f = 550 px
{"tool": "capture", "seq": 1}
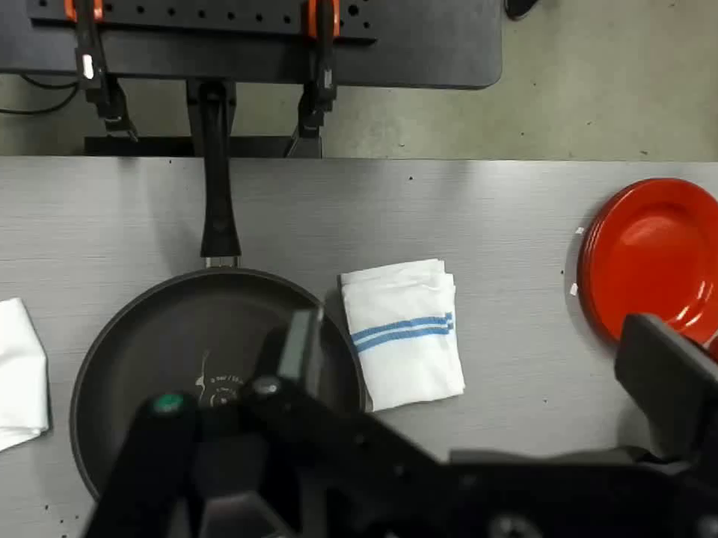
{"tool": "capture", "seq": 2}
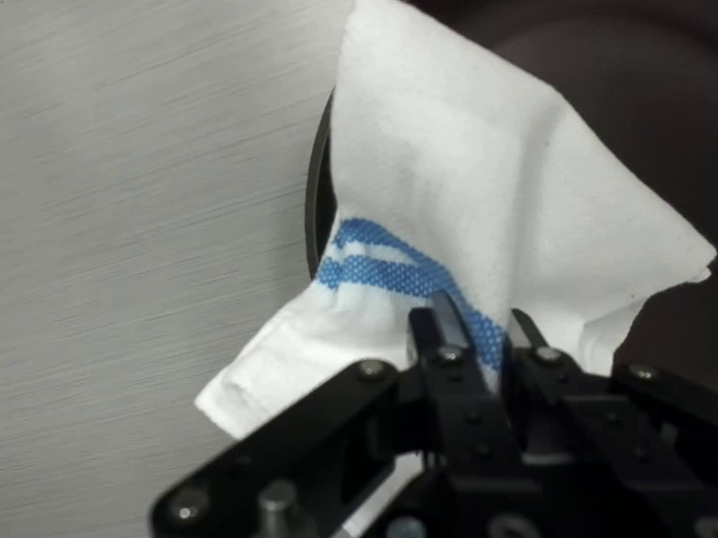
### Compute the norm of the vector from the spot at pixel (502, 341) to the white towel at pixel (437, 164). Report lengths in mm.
54

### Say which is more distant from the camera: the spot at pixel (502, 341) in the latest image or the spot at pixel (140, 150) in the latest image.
spot at pixel (140, 150) in the latest image

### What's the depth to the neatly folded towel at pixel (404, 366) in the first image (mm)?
677

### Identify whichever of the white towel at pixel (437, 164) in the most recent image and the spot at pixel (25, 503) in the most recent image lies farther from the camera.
spot at pixel (25, 503) in the most recent image

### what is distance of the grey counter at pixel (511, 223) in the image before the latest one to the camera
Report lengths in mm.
734

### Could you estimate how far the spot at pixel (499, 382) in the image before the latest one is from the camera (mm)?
737

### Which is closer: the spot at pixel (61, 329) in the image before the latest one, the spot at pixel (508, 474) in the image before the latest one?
spot at pixel (508, 474) in the image before the latest one

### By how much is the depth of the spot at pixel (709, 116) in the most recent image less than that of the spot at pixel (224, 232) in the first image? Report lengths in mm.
263

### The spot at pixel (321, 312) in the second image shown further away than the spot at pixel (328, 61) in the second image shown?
No

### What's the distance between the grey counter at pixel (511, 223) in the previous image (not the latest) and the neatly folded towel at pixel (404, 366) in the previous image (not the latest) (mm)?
241

